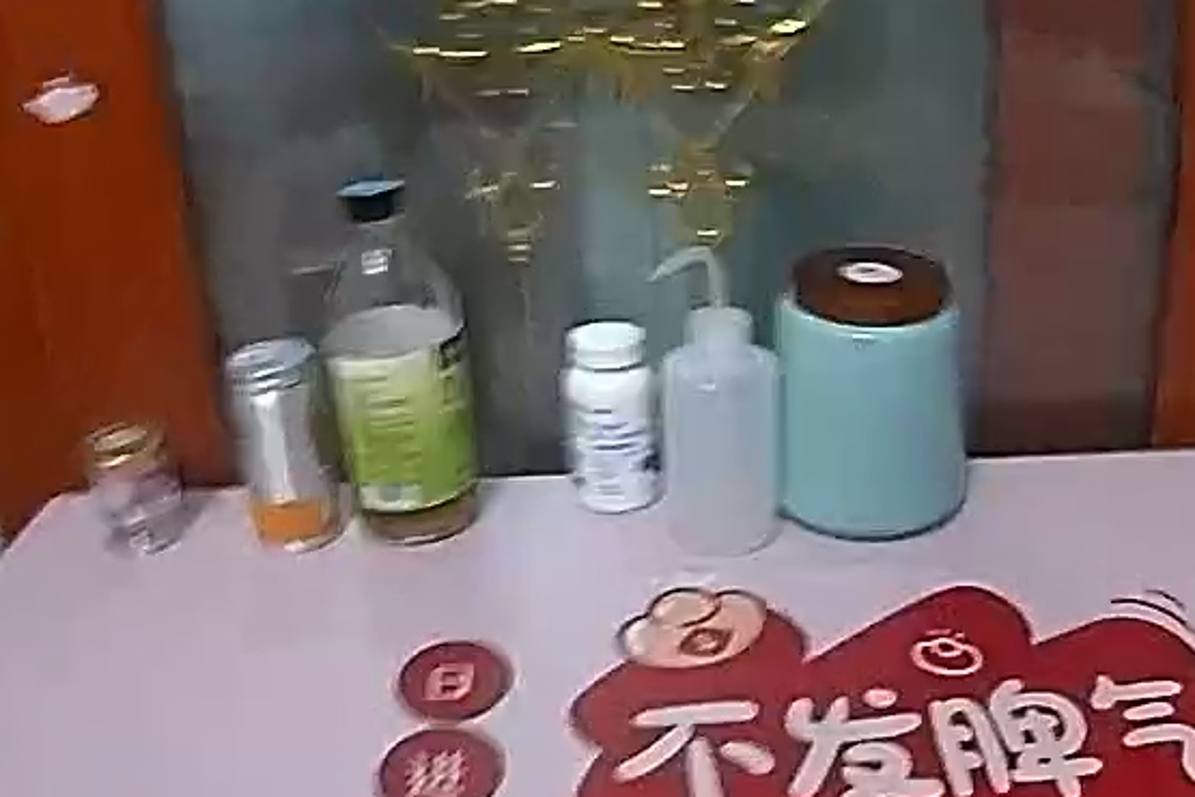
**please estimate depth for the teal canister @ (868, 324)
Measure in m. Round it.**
I'd estimate 0.65 m.

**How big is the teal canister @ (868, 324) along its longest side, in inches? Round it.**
Roughly 6 in.

